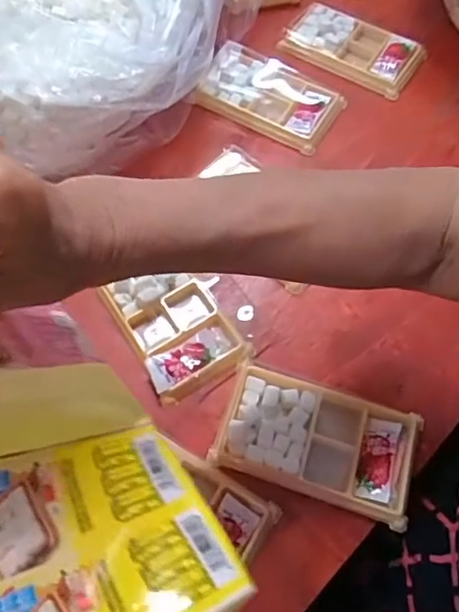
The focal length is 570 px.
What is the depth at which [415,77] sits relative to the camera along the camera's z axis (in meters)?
0.581

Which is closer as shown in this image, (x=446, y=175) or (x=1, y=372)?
(x=1, y=372)

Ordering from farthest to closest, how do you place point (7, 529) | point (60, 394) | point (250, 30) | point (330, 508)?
1. point (250, 30)
2. point (330, 508)
3. point (60, 394)
4. point (7, 529)

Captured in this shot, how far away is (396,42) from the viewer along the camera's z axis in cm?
57.9

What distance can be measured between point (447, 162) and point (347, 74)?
0.436 ft

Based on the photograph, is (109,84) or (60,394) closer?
(60,394)

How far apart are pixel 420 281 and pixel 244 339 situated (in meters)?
0.150

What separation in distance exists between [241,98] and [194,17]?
8.8cm

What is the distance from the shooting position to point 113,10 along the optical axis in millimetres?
470

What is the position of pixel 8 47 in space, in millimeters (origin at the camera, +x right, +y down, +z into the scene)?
(-171, -200, 426)

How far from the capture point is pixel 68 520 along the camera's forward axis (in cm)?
22.3

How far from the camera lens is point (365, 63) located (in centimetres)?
57.5

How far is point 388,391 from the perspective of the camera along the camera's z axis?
434mm

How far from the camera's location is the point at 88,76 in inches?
16.59

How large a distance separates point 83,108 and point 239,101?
0.166 meters

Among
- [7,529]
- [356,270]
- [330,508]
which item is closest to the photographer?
[7,529]

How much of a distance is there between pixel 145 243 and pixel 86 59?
0.261 m

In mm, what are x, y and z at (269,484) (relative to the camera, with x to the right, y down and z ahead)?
(28, 122, 402)

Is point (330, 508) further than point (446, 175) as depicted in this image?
Yes

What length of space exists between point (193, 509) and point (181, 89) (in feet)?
1.137

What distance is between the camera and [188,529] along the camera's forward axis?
243 millimetres

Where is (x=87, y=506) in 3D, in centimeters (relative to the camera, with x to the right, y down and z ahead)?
(-5.7, 8.0, 23.1)

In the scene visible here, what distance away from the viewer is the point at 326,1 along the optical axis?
617 mm
